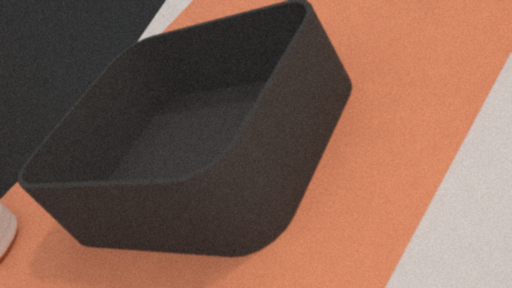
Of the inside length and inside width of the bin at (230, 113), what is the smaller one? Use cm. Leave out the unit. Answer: 12.1
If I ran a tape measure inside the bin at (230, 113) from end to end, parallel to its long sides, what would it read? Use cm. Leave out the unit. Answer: 14.6
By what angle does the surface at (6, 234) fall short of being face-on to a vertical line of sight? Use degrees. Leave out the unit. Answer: 90
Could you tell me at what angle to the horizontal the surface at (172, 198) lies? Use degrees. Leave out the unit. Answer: 90
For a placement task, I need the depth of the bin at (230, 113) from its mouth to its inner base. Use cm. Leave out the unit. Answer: 4.7
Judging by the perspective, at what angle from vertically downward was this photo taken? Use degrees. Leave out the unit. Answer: 58
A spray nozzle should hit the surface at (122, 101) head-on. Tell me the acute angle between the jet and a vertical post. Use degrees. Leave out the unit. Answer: 90
